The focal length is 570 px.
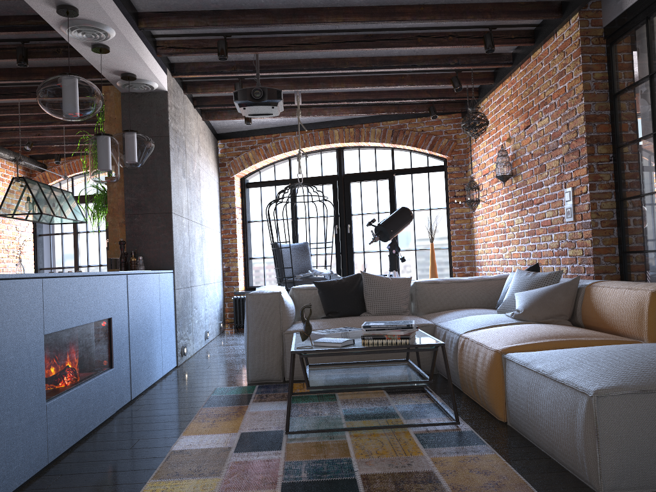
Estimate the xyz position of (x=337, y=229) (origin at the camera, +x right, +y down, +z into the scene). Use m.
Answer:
(0.13, -0.28, 7.74)

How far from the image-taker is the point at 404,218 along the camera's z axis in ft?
21.3

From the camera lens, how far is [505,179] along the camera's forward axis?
5527 mm

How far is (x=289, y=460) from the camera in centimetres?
237

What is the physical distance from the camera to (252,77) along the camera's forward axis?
18.4 ft

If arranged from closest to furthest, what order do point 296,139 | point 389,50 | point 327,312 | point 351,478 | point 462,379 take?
point 351,478, point 462,379, point 327,312, point 389,50, point 296,139

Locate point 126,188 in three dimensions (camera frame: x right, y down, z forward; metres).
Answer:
(-1.75, -0.54, 4.94)

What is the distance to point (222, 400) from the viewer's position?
11.6 feet

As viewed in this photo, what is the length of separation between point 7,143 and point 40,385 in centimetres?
638

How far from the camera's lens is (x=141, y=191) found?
4949 mm

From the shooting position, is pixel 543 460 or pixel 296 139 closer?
pixel 543 460

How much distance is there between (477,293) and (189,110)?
3.46 m

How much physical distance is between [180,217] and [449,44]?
2.83 metres

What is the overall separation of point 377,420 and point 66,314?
5.30ft

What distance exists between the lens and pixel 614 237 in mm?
4086

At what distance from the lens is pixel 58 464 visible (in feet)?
8.19

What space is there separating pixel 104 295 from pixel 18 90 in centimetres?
350

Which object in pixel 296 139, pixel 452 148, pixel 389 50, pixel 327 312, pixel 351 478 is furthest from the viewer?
pixel 296 139

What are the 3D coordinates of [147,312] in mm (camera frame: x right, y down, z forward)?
(-1297, 449, 4072)

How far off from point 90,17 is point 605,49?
353cm

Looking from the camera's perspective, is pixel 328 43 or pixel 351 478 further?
pixel 328 43

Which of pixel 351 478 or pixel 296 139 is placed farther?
pixel 296 139

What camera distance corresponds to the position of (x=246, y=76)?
18.4ft
